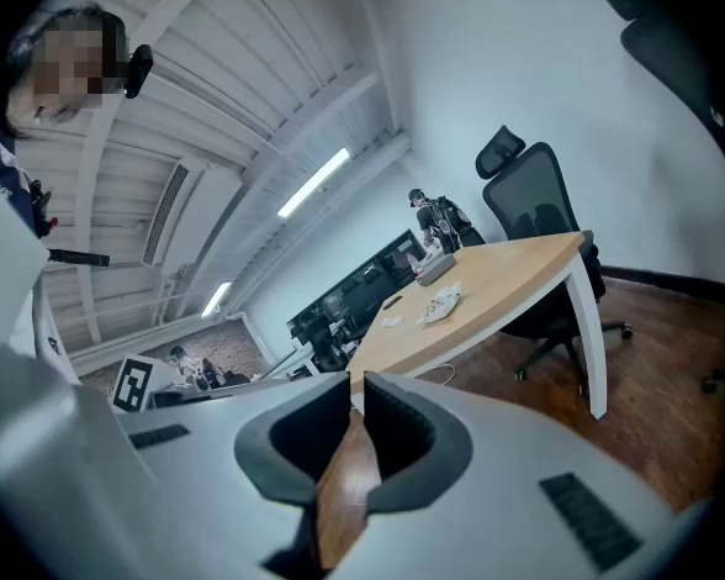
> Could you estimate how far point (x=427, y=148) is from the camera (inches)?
84.9 inches.
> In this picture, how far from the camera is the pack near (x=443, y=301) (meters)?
0.534 meters.
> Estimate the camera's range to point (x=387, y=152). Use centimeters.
250.5 centimeters.
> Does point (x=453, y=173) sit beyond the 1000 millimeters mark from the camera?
Yes.
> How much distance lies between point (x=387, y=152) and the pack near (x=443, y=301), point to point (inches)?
116.1 inches.
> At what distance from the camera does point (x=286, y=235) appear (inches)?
126.9 inches.
